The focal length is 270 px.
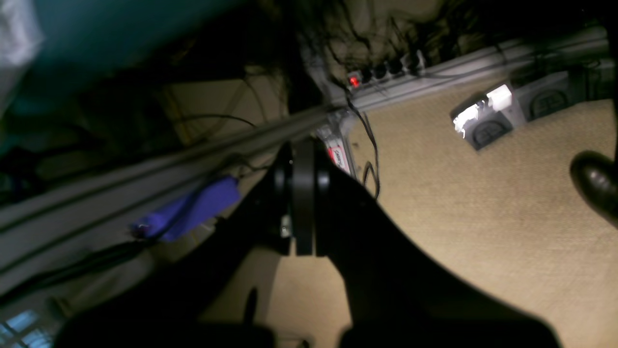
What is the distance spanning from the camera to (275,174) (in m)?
0.090

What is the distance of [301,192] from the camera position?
0.088 meters
